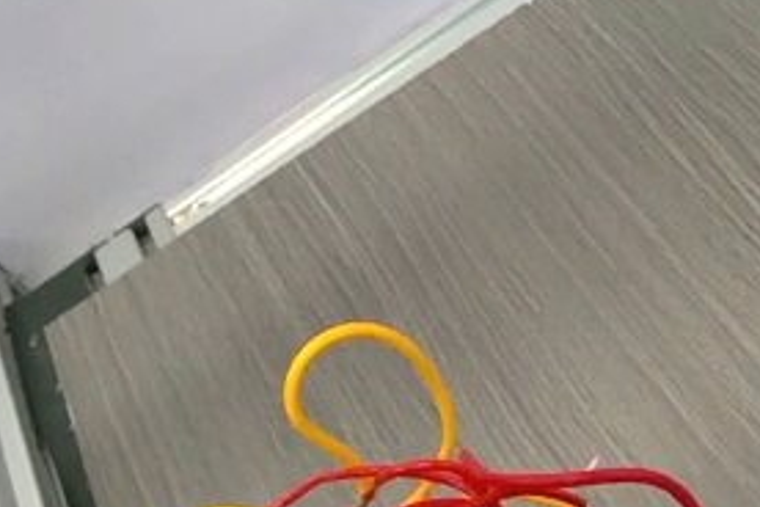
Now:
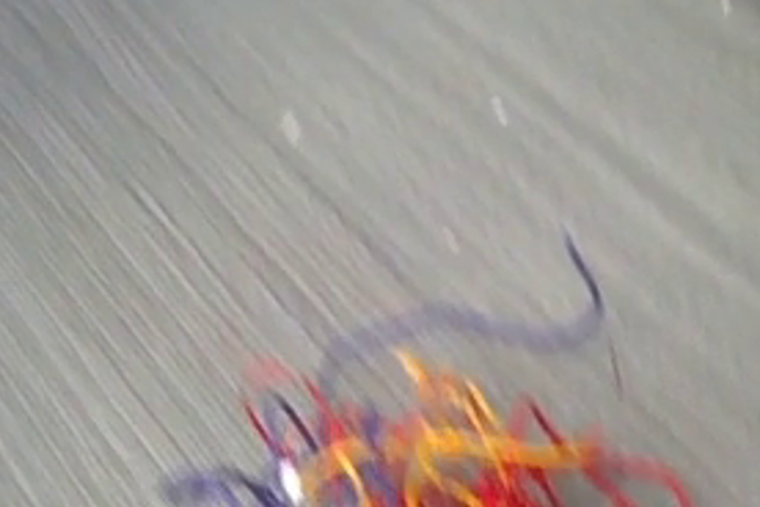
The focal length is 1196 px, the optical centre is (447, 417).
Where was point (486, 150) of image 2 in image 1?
out of view
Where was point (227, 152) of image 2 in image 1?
hidden
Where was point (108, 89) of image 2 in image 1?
[414, 380]
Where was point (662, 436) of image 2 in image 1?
out of view
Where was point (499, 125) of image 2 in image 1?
out of view
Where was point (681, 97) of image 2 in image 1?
out of view
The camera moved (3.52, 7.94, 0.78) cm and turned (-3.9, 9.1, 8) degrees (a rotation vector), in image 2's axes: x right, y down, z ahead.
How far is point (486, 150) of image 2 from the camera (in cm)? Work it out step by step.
Match in image 1: out of view, so can't triangulate
Estimated depth ≈ 35.4 cm
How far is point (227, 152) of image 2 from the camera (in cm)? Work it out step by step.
Match in image 1: hidden, so can't triangulate
Estimated depth ≈ 38.7 cm
